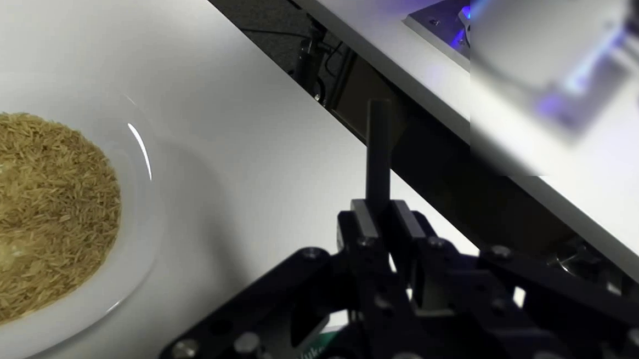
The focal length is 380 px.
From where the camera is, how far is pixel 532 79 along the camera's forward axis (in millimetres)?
461

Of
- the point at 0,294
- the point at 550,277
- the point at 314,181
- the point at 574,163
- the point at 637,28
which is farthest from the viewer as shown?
the point at 637,28

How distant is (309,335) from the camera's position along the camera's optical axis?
116mm

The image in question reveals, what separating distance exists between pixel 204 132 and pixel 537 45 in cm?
38.1

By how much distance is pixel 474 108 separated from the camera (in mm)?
440

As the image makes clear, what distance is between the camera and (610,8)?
0.403 m

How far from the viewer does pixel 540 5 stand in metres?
0.418

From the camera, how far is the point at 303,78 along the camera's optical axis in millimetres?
588

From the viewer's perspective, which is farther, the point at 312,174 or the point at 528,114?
the point at 528,114

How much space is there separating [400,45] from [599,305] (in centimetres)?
43.1

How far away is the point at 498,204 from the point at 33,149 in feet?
2.089

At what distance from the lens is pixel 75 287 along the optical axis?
0.714ft

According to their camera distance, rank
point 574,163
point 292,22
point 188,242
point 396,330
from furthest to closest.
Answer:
1. point 292,22
2. point 574,163
3. point 188,242
4. point 396,330

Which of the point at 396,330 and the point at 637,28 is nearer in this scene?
the point at 396,330

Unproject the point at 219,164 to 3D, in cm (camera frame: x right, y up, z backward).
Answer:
(-8.7, 1.3, -32.2)

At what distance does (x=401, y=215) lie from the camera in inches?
5.82

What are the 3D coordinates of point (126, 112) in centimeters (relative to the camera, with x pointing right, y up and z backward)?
(-15.1, 5.2, -29.0)

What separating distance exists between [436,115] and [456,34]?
0.447 ft

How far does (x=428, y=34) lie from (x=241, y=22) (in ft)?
4.769

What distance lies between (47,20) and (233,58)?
185mm

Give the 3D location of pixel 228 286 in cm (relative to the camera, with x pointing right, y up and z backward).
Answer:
(-6.5, -7.6, -26.3)

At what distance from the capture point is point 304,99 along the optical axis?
0.399m

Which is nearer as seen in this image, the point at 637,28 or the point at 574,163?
the point at 574,163
